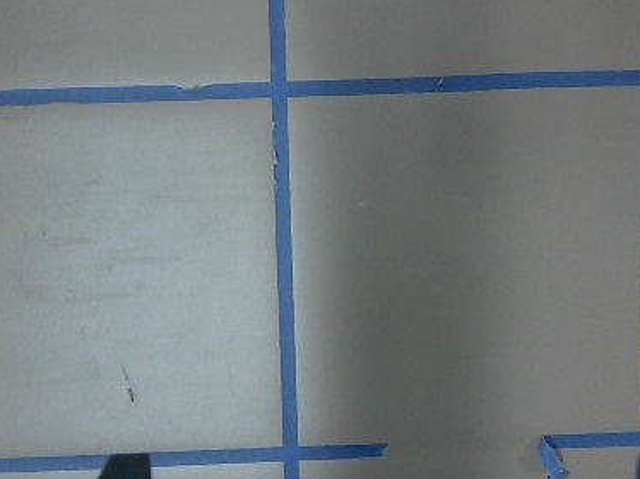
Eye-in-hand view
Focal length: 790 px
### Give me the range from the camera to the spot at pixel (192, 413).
52.9 centimeters.

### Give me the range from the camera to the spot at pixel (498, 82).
49.3 centimeters.

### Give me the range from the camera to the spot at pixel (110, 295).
51.4 centimeters.

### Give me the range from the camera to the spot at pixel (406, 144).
49.9 centimeters.

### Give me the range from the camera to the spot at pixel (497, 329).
52.2 centimeters.

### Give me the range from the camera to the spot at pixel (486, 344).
52.4 centimeters.

